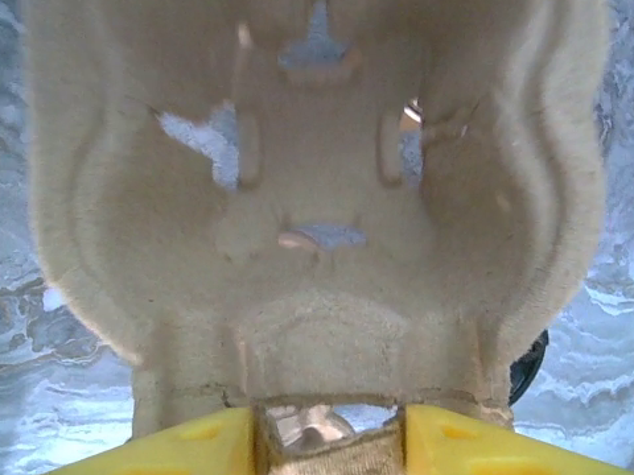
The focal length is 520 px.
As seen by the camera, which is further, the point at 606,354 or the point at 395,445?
the point at 606,354

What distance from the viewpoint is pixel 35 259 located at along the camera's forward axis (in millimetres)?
293

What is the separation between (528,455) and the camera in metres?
0.070

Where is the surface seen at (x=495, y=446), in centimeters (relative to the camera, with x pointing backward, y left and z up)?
(-7.2, -2.5, -3.0)

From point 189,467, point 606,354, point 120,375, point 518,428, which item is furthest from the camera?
point 606,354

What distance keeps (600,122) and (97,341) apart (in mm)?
429

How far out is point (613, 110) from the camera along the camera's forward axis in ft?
1.469

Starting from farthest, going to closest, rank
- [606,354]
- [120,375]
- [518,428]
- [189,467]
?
[606,354] → [518,428] → [120,375] → [189,467]

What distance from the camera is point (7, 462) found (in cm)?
29.0

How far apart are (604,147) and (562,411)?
0.750 ft

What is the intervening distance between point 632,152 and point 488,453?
0.475 m

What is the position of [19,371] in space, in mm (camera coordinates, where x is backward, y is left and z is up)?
(-291, 169, -76)

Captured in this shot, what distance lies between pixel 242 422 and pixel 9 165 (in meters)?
0.270

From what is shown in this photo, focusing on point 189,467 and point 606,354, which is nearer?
point 189,467

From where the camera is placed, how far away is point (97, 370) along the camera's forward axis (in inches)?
12.03

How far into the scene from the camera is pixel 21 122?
0.290m

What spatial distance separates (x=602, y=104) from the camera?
17.45 inches

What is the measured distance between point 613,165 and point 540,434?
0.785 ft

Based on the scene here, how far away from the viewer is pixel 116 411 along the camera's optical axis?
310 mm

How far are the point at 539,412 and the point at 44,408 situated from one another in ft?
1.201

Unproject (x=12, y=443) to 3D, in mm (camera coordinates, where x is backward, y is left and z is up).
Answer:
(-290, 172, -117)

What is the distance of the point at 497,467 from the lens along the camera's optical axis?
2.74 inches
